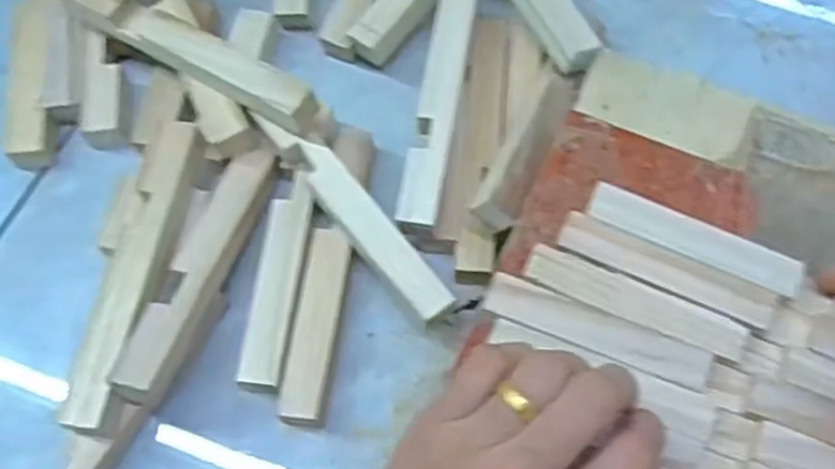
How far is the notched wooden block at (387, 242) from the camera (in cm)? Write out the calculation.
Opposite edges: (300, 146), (441, 316)
True size ≈ 10.5 cm
Apparent size = sqrt((441 - 300)^2 + (316 - 146)^2) = 221 px
Focal length ≈ 840 px
Distance from the camera = focal length * true size / apparent size = 840 * 10.5 / 221 = 39.9 cm
